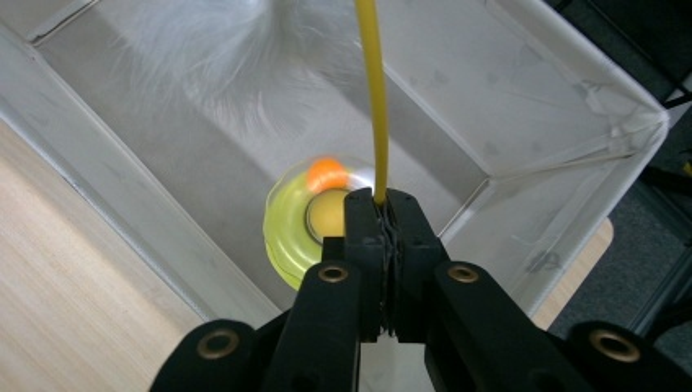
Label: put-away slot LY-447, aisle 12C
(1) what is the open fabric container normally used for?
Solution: storing things
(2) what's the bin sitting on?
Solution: It's on a light wood-look tabletop.
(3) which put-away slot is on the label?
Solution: LY-447
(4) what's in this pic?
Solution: A black gripper holds a thin yellow rod over an open bin with a wispy white tuft and a round yellow-green item with an orange part inside.
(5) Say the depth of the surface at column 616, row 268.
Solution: approx. 120.8 cm
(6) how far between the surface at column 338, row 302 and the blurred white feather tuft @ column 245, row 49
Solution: approx. 39.3 cm
